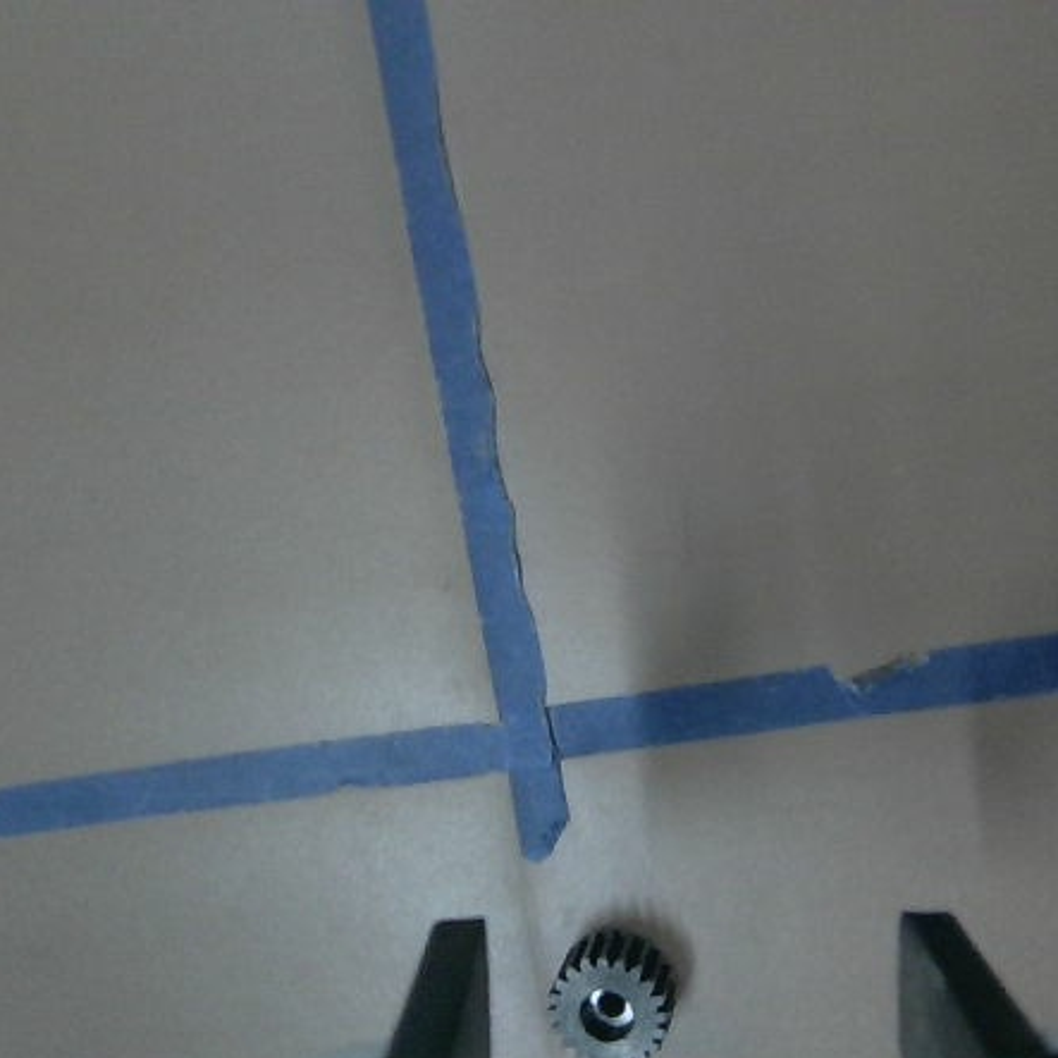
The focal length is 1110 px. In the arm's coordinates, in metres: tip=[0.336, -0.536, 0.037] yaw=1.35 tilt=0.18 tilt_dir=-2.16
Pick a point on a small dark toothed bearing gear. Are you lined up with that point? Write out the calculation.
Small dark toothed bearing gear: pixel (612, 992)
Where the gripper would land: (712, 883)
Gap right in the image ≈ -0.018 m
Gap up in the image ≈ -0.019 m
Image right, in the arm's axes = (cos(yaw), sin(yaw)) = (cos(1.35), sin(1.35)) = (0.219, 0.976)
Image up, in the arm's axes = (-sin(yaw), cos(yaw)) = (-0.976, 0.219)
Move = gap right × image right + gap up × image up = -0.018 × (0.219, 0.976) + (-0.019) × (-0.976, 0.219) = (0.015, -0.022) m
Goal = tip + move = (0.336, -0.536) + (0.015, -0.022) = (0.351, -0.558) m
Length of the move = √(0.015² + (-0.022)²) = 0.027 m
Lined up (within 0.02 m)? 0.027 ≥ 0.02, so no
